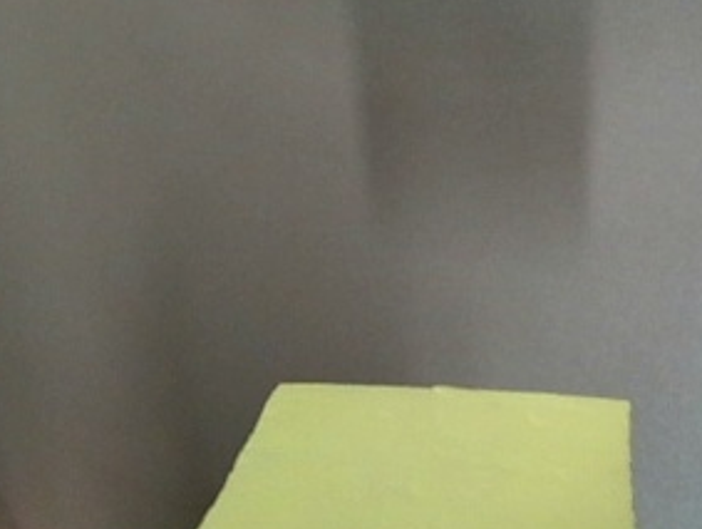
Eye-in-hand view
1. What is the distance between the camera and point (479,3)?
278 mm
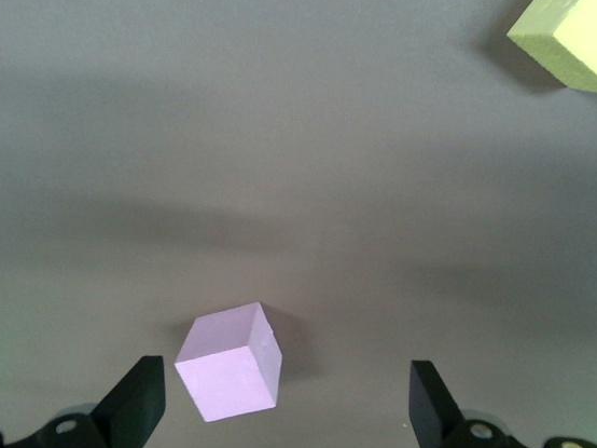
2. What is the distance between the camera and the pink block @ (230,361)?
303 mm
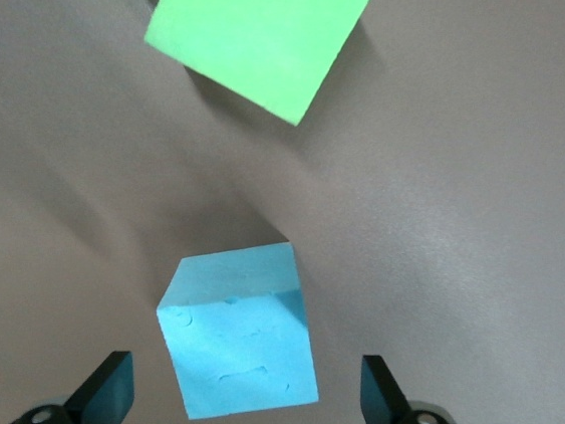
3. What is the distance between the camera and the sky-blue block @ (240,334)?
164 mm
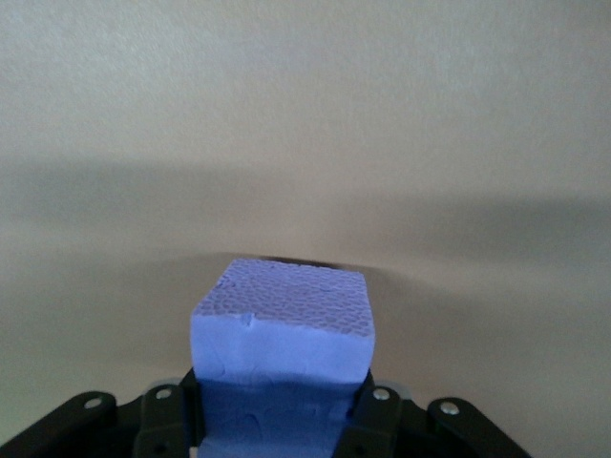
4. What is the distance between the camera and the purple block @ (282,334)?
113 mm
